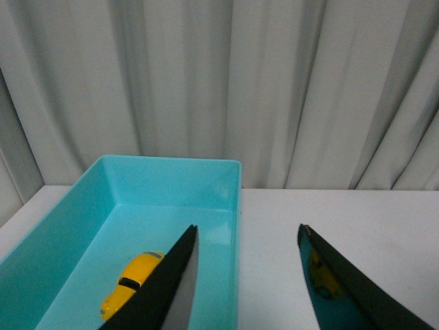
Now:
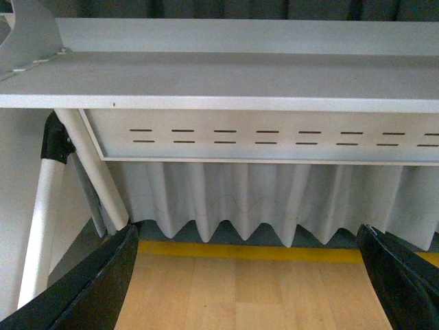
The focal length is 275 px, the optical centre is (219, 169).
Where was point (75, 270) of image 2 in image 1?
on the gripper
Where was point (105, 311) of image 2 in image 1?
on the gripper
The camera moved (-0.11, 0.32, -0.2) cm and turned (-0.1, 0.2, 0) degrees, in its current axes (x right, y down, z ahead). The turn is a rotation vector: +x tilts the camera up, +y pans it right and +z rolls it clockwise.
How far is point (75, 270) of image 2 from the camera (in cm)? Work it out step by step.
Match in image 1: it moves with the camera, so can't triangulate
Estimated depth ≈ 7.5 cm
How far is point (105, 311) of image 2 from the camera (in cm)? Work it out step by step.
Match in image 1: it moves with the camera, so can't triangulate
Estimated depth ≈ 7.8 cm
